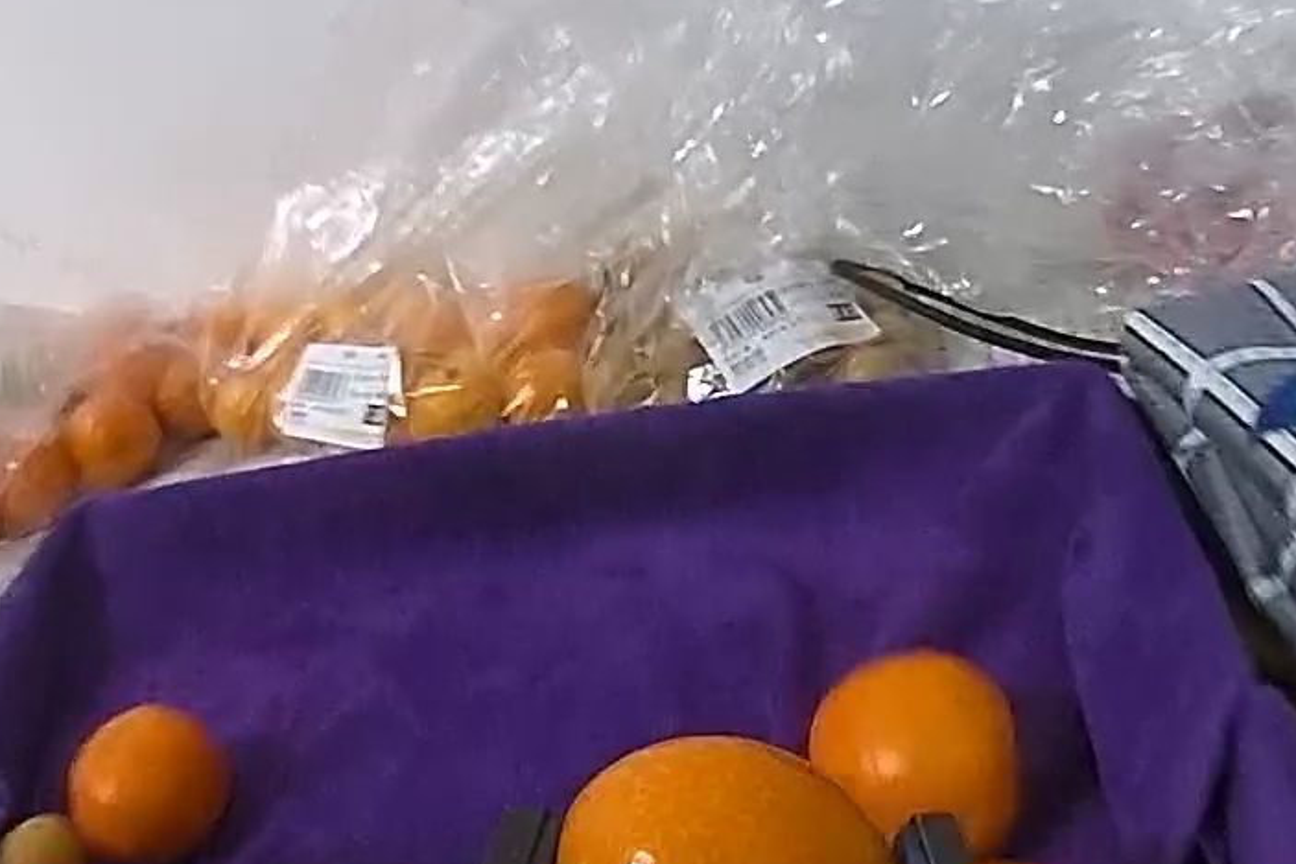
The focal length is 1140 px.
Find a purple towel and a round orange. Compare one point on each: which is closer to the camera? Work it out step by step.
Purple towel: pixel (415, 642), depth: about 30.1 cm
Round orange: pixel (917, 734), depth: about 19.4 cm
Comparison: 19.4 < 30.1
Answer: round orange
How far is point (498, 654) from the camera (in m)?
0.291
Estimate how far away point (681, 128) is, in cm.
38.6
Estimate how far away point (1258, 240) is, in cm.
32.1
